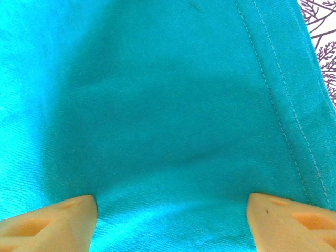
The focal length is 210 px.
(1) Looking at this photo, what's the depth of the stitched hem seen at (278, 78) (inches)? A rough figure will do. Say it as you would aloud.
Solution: Three inches.
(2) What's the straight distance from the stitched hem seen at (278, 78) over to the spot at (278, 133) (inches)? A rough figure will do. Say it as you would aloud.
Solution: One inch.
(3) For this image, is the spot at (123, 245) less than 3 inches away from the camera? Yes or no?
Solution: No.
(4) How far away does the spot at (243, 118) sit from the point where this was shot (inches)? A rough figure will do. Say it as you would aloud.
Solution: Three inches.
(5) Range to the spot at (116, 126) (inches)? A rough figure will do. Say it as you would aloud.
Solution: Four inches.
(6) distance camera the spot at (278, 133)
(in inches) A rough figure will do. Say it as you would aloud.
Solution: Three inches.
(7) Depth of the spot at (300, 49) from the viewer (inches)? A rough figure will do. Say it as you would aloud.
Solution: Three inches.
